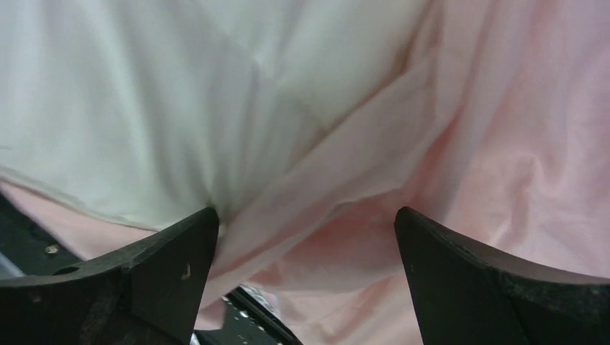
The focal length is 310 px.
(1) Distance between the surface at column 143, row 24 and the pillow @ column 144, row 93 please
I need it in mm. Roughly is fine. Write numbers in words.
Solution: Twenty-nine millimetres.
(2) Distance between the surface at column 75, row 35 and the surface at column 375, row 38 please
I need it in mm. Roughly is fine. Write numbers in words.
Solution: One hundred thirty-two millimetres.
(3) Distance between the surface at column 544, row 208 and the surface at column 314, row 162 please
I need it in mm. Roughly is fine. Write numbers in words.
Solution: One hundred twenty-eight millimetres.
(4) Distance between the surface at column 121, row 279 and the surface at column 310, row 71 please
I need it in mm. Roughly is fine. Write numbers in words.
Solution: One hundred eight millimetres.
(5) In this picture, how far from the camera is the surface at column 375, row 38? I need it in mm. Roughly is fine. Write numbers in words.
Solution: One hundred thirty-six millimetres.
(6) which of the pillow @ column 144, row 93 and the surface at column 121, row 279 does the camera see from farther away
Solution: The pillow @ column 144, row 93.
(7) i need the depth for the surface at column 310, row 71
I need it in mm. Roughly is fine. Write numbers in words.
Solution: One hundred forty millimetres.
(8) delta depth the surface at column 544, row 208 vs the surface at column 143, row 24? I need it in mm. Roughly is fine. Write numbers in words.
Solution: Thirty-three millimetres.
